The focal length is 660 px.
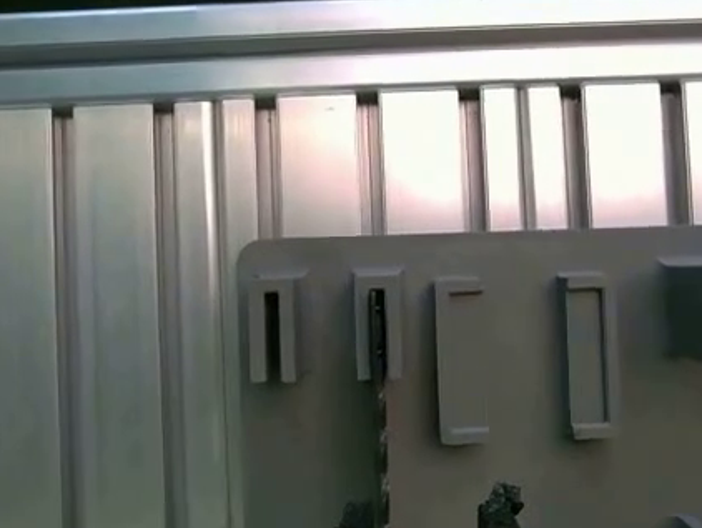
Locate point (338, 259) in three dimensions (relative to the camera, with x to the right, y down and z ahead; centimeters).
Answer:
(-0.4, -0.2, 24.7)

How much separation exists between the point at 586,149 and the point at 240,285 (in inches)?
5.60

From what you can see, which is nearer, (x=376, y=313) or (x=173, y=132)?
(x=376, y=313)

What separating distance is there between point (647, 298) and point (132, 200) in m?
0.20

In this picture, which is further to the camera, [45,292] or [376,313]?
[45,292]

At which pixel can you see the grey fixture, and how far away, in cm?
[649,470], 24.3 cm

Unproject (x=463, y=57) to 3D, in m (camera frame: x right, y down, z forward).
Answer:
(0.044, -0.080, 0.252)

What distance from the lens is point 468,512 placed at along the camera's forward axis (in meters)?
0.24

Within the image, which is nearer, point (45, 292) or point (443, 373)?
point (443, 373)

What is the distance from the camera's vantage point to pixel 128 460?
25.5cm

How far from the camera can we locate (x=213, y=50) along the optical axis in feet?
0.86

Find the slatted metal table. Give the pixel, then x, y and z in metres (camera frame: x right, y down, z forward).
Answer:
(52, 338), at (-0.114, 0.028, 0.256)

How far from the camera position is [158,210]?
257 mm

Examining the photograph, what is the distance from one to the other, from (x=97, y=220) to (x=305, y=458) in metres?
0.12

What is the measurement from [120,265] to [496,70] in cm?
16.3

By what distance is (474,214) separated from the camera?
0.25 metres

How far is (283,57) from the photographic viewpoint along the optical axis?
10.08 inches

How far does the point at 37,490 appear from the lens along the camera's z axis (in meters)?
0.26

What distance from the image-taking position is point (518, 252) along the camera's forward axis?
24.4 centimetres
